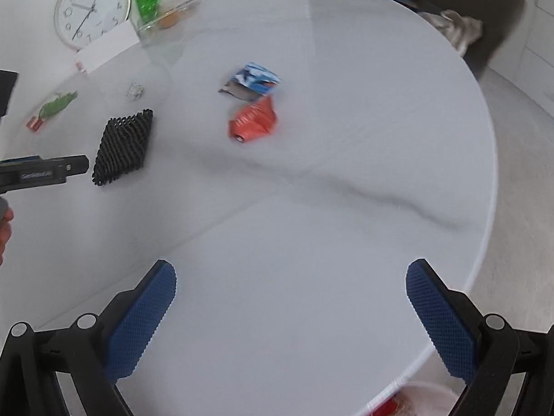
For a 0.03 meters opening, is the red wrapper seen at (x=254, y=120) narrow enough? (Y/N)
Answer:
N
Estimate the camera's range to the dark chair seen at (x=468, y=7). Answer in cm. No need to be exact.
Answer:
Estimated at 58 centimeters.
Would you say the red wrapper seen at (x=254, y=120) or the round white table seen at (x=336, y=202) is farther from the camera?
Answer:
The red wrapper lies farther out.
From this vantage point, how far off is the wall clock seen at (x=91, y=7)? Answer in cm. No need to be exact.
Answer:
About 55 centimeters from the camera.
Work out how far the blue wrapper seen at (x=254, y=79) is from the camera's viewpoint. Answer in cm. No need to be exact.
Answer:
That's 39 centimeters.
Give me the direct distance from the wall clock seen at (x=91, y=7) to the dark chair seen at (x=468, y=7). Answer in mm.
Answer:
Around 1112 millimeters, point to point.
